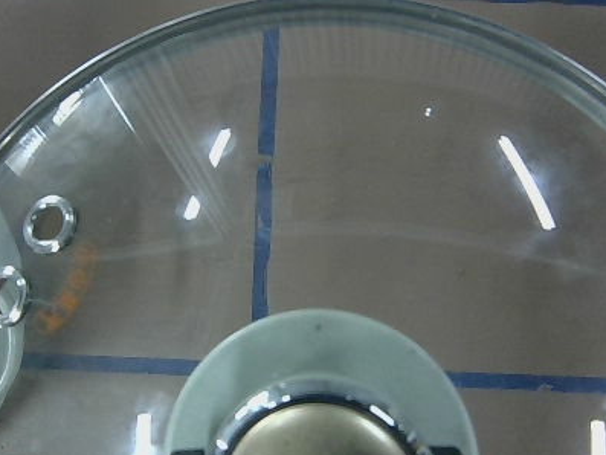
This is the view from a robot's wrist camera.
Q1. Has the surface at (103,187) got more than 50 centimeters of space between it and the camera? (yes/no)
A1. No

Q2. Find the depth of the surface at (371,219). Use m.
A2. 0.43 meters

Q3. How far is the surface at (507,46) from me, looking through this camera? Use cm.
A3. 20 centimeters

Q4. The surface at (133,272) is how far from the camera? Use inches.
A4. 17 inches

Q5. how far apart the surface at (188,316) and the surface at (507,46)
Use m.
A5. 0.29 meters

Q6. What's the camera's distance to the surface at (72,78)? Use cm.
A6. 20 centimeters

